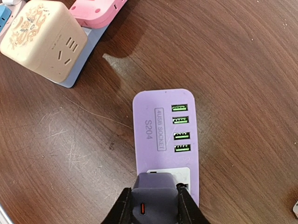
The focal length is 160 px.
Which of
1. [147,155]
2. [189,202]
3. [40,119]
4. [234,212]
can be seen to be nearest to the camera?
[189,202]

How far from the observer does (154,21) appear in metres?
0.172

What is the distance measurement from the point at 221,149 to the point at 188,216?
0.351 feet

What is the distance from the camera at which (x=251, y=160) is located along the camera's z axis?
148 mm

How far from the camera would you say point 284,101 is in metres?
0.153

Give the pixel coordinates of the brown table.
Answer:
(242, 70)

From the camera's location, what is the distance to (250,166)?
14.7cm

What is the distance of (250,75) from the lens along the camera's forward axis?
15.9 cm

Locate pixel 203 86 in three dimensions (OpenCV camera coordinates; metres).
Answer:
(0.055, -0.025, 0.160)

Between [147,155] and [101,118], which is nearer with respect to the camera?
[147,155]

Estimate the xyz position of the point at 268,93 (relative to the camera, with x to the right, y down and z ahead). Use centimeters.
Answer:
(14.3, -2.1, 15.5)

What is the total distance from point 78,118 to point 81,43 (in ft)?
0.260

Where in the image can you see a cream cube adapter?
(41, 37)

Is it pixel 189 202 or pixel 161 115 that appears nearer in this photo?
pixel 189 202

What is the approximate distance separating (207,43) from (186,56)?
0.106 ft

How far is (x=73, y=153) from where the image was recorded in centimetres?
15.7

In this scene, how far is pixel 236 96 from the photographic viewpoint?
157 millimetres

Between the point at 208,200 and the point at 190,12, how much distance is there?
224mm

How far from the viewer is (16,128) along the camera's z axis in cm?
16.4
